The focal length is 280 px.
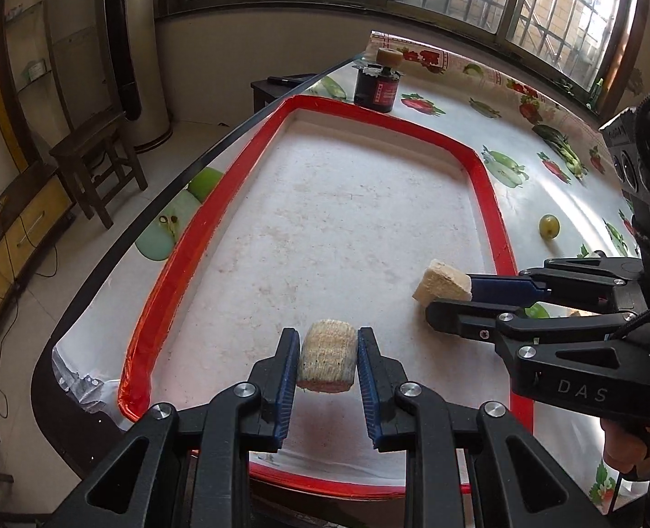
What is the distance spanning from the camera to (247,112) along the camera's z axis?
1572 mm

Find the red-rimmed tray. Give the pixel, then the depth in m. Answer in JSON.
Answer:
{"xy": [486, 178], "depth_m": 0.230}

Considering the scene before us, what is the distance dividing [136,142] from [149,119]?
182mm

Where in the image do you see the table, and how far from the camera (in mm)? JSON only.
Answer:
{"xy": [513, 114], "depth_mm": 479}

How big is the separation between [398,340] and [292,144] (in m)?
0.197

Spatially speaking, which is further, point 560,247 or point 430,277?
point 560,247

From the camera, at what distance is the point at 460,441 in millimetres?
63

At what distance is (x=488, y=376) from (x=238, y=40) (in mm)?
1781

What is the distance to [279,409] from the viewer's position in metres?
0.074

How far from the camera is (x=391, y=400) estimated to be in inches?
3.00

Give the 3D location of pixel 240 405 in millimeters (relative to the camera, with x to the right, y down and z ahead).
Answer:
(-25, 41, 72)

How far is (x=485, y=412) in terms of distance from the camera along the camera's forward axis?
63mm

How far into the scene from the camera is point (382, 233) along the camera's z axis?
0.656 feet

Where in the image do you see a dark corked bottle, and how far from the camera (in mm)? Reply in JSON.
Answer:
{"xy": [379, 84], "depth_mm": 310}

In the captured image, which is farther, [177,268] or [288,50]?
[288,50]

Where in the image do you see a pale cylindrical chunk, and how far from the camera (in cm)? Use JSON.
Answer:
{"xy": [328, 362], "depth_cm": 10.2}

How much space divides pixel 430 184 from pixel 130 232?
0.263m

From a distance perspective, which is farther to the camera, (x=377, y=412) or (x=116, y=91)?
(x=116, y=91)

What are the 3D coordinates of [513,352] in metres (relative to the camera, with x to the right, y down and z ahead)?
(0.071, 0.034, 0.085)

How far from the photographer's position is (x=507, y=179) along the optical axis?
29.2cm

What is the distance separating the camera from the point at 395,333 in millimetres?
158
